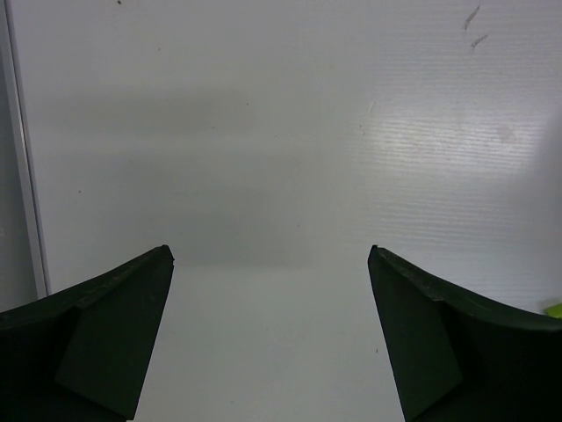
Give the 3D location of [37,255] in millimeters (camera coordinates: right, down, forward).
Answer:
(-228, 41, 314)

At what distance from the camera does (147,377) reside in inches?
13.06

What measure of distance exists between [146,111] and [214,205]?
9.4cm

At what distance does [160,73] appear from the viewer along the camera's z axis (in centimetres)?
27.1

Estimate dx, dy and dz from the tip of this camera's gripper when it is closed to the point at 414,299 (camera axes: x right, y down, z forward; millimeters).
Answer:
(44, 7, -51)

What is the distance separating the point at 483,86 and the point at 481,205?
9.0 cm

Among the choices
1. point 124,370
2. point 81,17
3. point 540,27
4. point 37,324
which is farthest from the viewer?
point 81,17

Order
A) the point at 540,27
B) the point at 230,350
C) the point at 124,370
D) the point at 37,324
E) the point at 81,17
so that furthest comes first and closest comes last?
the point at 230,350, the point at 81,17, the point at 540,27, the point at 124,370, the point at 37,324

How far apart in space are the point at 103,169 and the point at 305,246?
0.184m

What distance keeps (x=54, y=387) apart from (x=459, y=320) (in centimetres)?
8.9

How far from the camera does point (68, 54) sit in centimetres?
27.3

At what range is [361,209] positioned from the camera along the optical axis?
280 mm

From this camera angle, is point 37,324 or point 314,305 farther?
point 314,305

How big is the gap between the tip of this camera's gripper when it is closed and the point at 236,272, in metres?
0.160

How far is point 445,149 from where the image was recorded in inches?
10.43

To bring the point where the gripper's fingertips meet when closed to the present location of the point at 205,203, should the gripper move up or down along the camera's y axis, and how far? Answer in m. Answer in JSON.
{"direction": "up", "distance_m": 0.025}

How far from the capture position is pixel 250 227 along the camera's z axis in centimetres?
29.1

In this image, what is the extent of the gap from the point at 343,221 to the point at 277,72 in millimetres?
129

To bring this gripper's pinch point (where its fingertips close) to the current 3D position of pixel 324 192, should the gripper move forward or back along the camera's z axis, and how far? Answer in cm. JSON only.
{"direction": "forward", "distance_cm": 13.1}

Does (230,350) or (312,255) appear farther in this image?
(230,350)

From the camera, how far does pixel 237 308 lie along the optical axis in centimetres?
30.8

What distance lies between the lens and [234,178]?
0.930 ft

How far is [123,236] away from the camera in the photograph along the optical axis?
0.303m

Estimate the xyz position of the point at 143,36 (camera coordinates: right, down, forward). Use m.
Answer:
(-0.110, -0.136, 0.266)

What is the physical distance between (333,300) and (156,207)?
0.564 ft

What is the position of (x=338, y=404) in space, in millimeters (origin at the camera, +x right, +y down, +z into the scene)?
(51, 182, 321)

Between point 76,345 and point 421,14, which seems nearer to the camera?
point 76,345
